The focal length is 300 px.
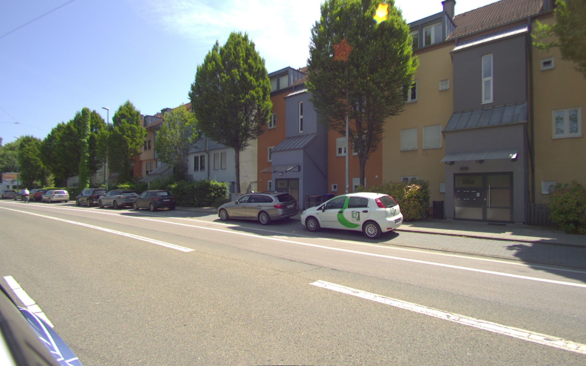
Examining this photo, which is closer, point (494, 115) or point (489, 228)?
point (489, 228)

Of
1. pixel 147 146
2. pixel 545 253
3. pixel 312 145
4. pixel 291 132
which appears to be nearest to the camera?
pixel 545 253

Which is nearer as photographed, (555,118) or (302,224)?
(302,224)

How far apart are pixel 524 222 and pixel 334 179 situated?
35.9 feet

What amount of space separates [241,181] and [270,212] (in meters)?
13.5

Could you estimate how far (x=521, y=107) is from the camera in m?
13.1

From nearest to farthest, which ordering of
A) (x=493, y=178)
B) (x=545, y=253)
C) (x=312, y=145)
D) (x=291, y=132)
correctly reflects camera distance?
(x=545, y=253) < (x=493, y=178) < (x=312, y=145) < (x=291, y=132)

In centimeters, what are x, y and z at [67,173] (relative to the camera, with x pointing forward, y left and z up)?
(4492, 3254, 121)

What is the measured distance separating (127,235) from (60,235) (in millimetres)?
2099

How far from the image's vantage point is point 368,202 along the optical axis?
10.5m

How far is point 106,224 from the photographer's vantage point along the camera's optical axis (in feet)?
42.4

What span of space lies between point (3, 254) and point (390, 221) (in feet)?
34.2

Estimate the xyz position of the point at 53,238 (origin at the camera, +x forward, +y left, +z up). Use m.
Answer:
(9.01, 6.96, -1.64)

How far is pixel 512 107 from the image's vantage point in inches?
526

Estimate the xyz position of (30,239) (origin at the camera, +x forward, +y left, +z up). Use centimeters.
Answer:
(904, 767, -166)

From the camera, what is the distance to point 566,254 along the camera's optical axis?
779 cm

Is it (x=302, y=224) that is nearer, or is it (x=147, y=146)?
(x=302, y=224)

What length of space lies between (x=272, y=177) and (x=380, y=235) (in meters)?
15.5

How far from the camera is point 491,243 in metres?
9.27

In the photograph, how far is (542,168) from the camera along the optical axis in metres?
13.5

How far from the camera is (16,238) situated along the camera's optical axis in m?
9.31

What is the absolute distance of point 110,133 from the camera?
34194 mm

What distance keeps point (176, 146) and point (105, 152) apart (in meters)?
12.6
